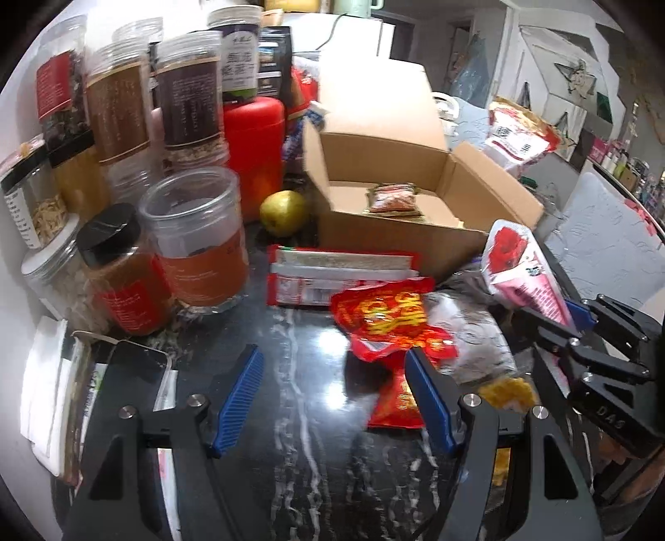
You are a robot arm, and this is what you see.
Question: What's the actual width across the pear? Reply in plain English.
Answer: To fit around the pear, the fingers should spread 5.7 centimetres.

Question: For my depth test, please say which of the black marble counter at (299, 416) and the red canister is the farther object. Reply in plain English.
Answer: In terms of distance to the camera, between the black marble counter and the red canister the larger belongs to the red canister.

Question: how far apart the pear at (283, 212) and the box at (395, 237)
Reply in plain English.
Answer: The 3D distance between the pear and the box comes to 12.5 centimetres.

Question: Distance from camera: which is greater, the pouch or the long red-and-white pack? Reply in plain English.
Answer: Between the pouch and the long red-and-white pack, the one lying at greater depth is the long red-and-white pack.

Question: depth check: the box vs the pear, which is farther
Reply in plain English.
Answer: Looking at the box and the pear, the one further back is the pear.

